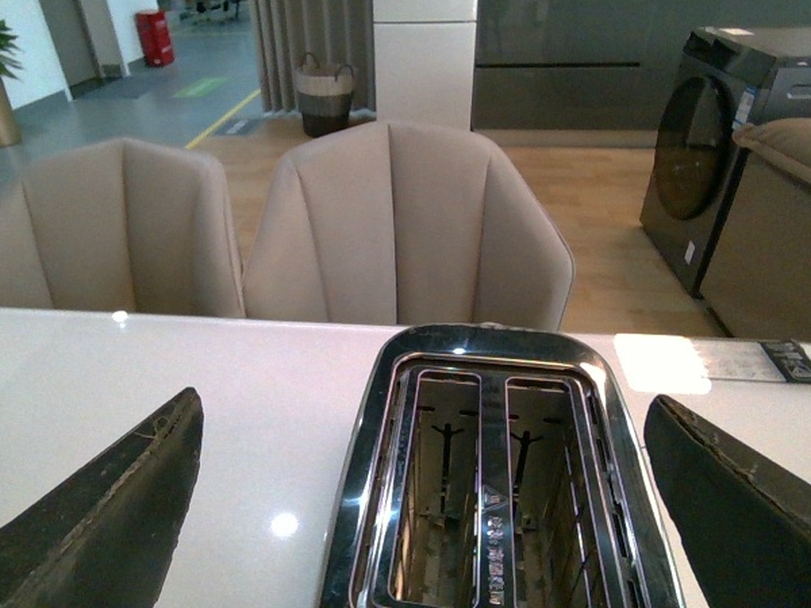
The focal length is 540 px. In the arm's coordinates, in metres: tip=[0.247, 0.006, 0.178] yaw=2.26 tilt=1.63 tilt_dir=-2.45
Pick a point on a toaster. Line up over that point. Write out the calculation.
Toaster: pixel (487, 493)
Going straight down, the gripper lands: below the picture
Error right in the picture ≈ 0.040 m
Error up in the picture ≈ 0.107 m
Picture right, in the arm's axes = (cos(yaw), sin(yaw)) = (cos(2.26), sin(2.26)) = (-0.636, 0.772)
Picture up, in the arm's axes = (-sin(yaw), cos(yaw)) = (-0.772, -0.636)
Move = error right × picture right + error up × picture up = 0.040 × (-0.636, 0.772) + 0.107 × (-0.772, -0.636) = (-0.108, -0.037) m
Goal = tip + move = (0.247, 0.006) + (-0.108, -0.037) = (0.139, -0.031) m
Distance to move = √((-0.108)² + (-0.037)²) = 0.114 m
Lined up before the move (within 0.02 m)? 0.114 ≥ 0.02, so no
